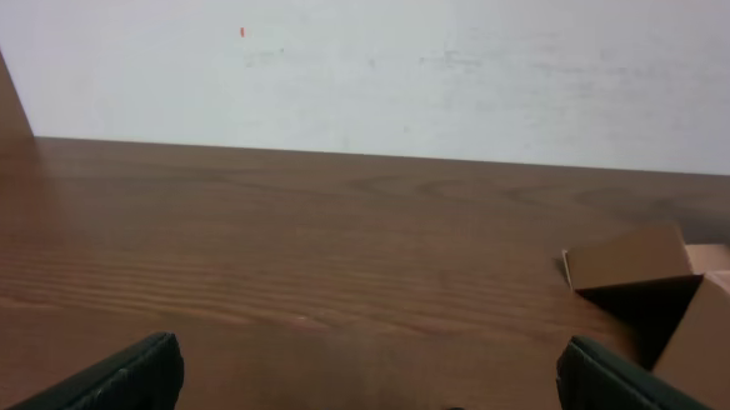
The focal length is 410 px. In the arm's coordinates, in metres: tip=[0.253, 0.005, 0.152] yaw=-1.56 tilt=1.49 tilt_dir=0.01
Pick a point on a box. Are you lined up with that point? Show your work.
Box: pixel (693, 313)
Spot straight below the gripper: below the image
Gap right in the image ~ 0.199 m
Gap up in the image ~ 0.112 m
Image right, in the arm's axes = (cos(yaw), sin(yaw)) = (cos(-1.56), sin(-1.56)) = (0.011, -1.000)
Image up, in the arm's axes = (-sin(yaw), cos(yaw)) = (1.000, 0.011)
Move = gap right * image right + gap up * image up = 0.199 * (0.011, -1.000) + 0.112 * (1.000, 0.011) = (0.114, -0.198) m
New position = tip + move = (0.253, 0.005) + (0.114, -0.198) = (0.367, -0.193) m
Distance to move = sqrt(0.114**2 + (-0.198)**2) = 0.228 m
Lined up (within 0.02 m)? 0.228 >= 0.02, so no
